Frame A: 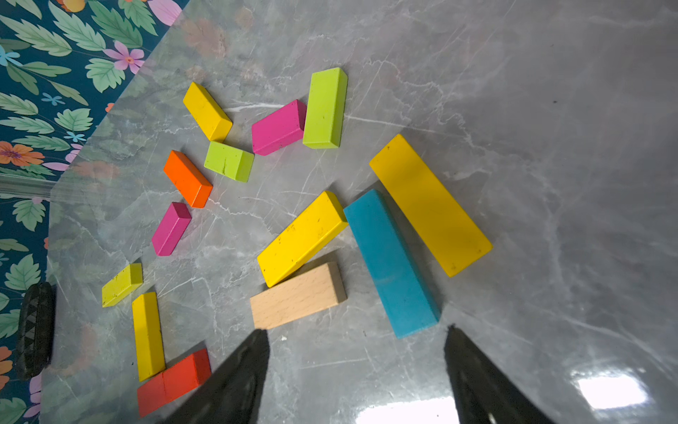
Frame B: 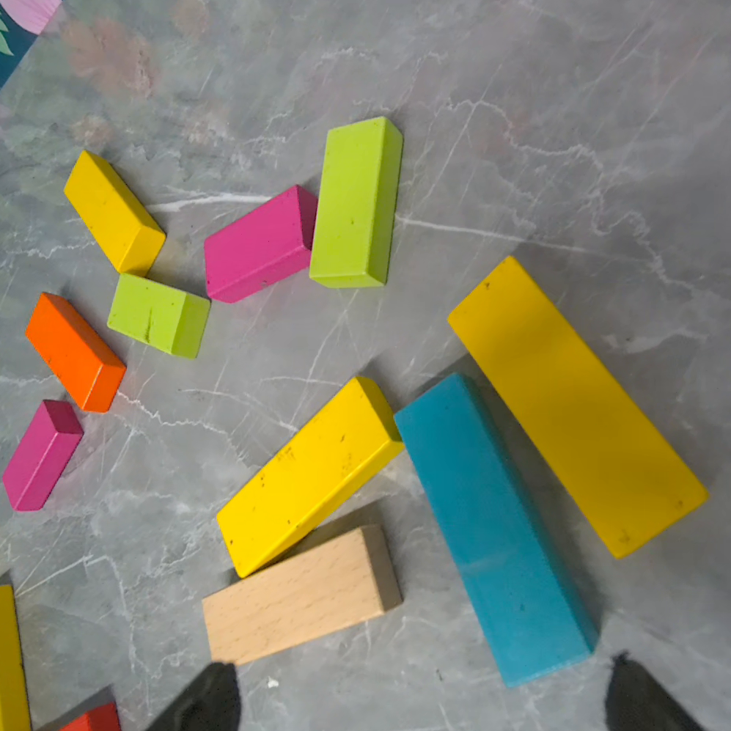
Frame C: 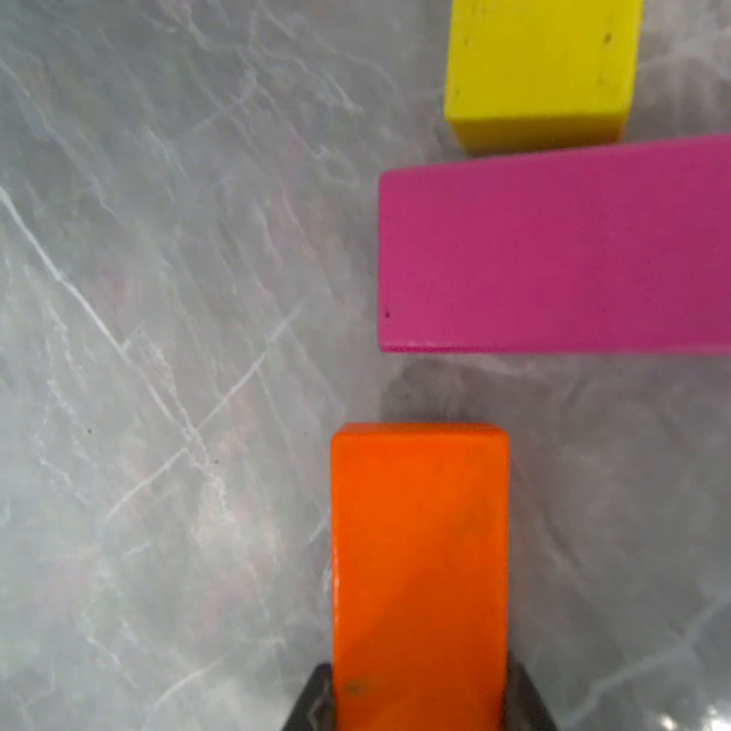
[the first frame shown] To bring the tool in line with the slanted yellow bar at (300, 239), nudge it left.
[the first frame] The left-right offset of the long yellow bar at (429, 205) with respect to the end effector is 5.2 centimeters to the right.
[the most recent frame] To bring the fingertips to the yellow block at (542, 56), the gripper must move 1.9 centimeters to the right, 9.9 centimeters up and 2.2 centimeters forward.
